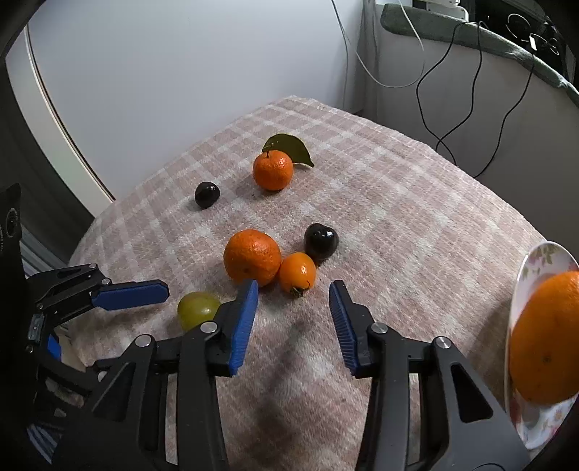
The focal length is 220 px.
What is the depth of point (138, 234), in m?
0.194
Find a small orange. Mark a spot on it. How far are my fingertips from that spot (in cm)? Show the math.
Where the fingertips would meet: at (292, 290), depth ≈ 12.9 cm
Small orange: at (272, 166), depth ≈ 18.5 cm
Forward = object depth - fingertip depth = 18.5 - 12.9 = 5.6 cm
Right of the fingertips ≈ -1.7 cm
Down from the fingertips ≈ -9.0 cm
Straight-line distance = √(forward² + right² + down²) = √(5.6² + (-1.7)² + (-9.0)²) = 10.7 cm
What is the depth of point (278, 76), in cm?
32.8
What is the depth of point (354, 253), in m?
0.156
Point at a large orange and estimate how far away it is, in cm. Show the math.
Location: (252, 255)
Edge pixels: (225, 248), (278, 268)
Size in the image = √((278 - 225)² + (268 - 248)²) = 57 px
Actual size ≈ 3.6 cm
Depth = focal length · actual size / size in the image = 220 · 3.6 / 57 = 13.9 cm
